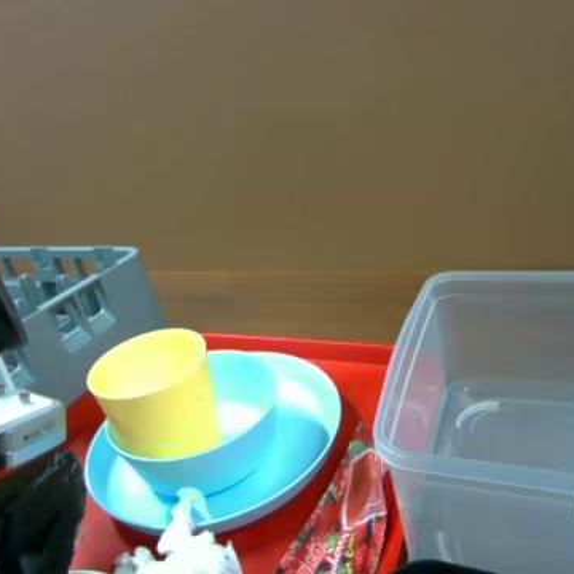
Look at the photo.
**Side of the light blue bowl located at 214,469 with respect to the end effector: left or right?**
Should be left.

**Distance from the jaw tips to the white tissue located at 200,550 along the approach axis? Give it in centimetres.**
Approximately 11.4 centimetres.

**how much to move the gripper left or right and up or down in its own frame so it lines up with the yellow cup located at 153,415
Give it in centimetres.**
Aligning the claw with the yellow cup located at 153,415 in the gripper's frame takes 10.6 centimetres left and 12.4 centimetres down.

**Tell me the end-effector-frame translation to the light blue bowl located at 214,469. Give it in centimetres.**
You'd move 7.2 centimetres left, 16.0 centimetres down and 16.5 centimetres forward.

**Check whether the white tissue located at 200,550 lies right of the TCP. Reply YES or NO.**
NO.

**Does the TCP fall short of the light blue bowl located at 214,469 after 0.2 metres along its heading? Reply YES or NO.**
NO.

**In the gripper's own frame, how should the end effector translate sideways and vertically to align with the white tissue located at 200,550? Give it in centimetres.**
The in-plane displacement from the gripper axis to the white tissue located at 200,550 amounts to 6.9 centimetres left and 16.6 centimetres down.

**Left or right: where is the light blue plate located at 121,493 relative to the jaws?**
Left, no doubt.

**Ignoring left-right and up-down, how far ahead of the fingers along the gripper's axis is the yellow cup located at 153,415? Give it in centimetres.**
Approximately 17.1 centimetres.

